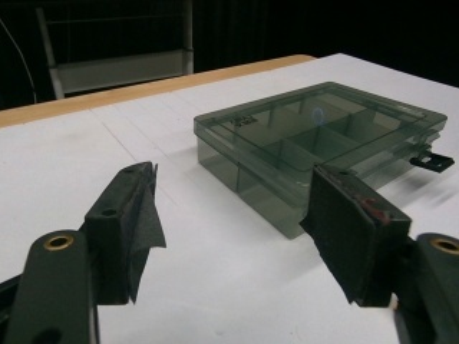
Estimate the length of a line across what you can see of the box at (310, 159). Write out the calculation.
True size ~ 21.0 cm
Edges: (223, 182), (444, 124)
Size in the image = sqrt((444 - 223)**2 + (182 - 124)**2) = 228 px
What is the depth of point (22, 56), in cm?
148.0
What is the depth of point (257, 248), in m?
0.221
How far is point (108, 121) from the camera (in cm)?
38.2
